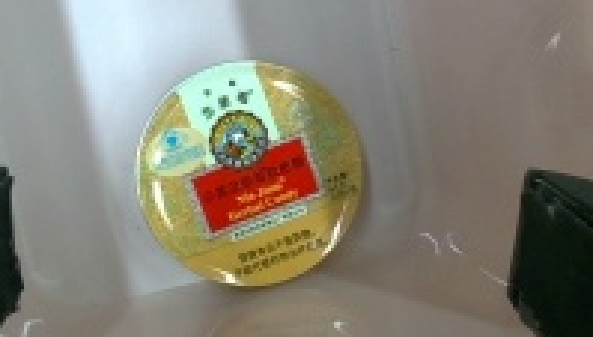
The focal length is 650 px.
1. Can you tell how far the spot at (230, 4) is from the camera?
The spot at (230, 4) appears at a camera distance of 216 mm.
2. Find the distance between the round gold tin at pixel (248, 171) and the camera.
Along the camera's viewing axis, the round gold tin at pixel (248, 171) is 197 mm out.
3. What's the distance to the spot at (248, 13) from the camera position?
Relative to the camera, the spot at (248, 13) sits at a depth of 218 mm.
